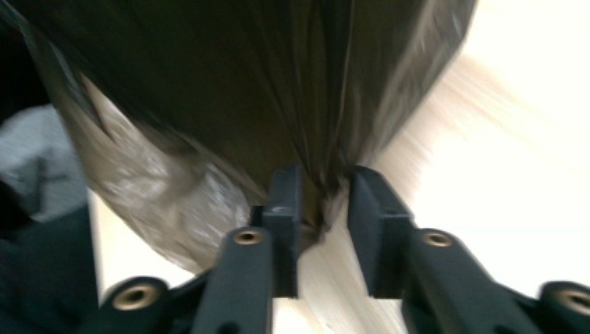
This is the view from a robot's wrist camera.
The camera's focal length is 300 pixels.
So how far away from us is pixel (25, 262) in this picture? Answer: Around 28.0 centimeters
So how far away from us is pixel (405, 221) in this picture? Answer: Around 7.3 centimeters
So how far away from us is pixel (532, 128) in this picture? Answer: Around 20.7 centimeters
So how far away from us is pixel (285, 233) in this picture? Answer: Around 7.5 centimeters
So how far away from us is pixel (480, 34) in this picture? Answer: Around 27.8 centimeters
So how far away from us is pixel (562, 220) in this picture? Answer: Around 16.7 centimeters
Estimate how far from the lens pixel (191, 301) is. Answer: Around 6.1 centimeters
